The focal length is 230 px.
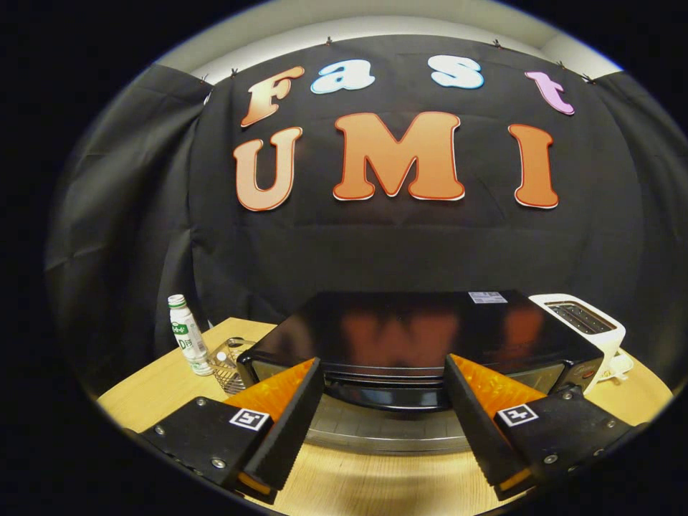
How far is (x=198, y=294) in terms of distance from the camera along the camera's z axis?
775mm

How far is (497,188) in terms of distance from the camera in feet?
1.551

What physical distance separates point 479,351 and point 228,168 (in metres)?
0.876

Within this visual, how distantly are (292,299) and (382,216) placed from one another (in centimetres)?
37.8

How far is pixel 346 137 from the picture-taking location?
566 mm

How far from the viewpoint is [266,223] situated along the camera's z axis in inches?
26.67

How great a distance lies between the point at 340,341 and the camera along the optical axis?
0.188 metres

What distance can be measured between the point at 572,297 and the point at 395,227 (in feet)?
1.450

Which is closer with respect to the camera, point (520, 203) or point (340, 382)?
point (340, 382)

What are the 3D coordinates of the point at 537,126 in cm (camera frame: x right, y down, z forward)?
(53.2, -46.1, 39.1)

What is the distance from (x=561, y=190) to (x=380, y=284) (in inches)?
23.95

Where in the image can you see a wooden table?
(151, 390)

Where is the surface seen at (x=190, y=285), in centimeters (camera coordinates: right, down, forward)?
(-58.7, 10.8, 74.7)

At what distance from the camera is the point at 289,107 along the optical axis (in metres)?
0.607

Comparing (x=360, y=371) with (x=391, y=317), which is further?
(x=391, y=317)

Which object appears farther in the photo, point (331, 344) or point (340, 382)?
point (331, 344)

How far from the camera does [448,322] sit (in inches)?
7.99

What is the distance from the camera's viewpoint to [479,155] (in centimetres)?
47.2
